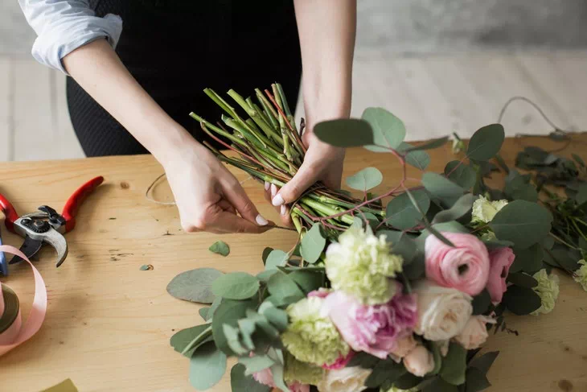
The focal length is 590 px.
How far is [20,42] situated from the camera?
7.79 ft

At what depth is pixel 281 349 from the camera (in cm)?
69

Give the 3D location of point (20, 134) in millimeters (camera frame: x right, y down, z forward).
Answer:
(-1006, -225, 2189)

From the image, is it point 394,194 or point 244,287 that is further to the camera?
point 394,194

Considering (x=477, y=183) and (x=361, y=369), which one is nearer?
(x=361, y=369)

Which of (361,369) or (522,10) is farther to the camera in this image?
(522,10)

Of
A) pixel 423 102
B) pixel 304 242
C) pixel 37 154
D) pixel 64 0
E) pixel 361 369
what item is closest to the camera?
pixel 361 369

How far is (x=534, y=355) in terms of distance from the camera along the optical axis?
899mm

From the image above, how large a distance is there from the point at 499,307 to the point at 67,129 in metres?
1.83

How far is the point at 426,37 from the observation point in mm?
2748

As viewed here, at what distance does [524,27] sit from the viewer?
2.81m

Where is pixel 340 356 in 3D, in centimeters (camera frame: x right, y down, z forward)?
(5, 18, 68)

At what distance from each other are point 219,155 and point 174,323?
0.33 m

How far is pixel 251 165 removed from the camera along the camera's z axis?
104 cm

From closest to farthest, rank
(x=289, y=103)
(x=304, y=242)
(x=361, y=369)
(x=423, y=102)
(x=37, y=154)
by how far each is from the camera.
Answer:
(x=361, y=369), (x=304, y=242), (x=289, y=103), (x=37, y=154), (x=423, y=102)

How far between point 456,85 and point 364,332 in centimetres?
224

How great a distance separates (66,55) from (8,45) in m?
1.65

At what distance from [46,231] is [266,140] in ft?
1.27

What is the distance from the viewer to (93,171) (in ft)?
3.61

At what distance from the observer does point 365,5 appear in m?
2.60

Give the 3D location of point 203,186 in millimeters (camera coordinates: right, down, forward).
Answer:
(-137, -15, 898)

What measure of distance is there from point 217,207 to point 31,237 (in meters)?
0.30

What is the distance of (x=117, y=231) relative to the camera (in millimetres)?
1007
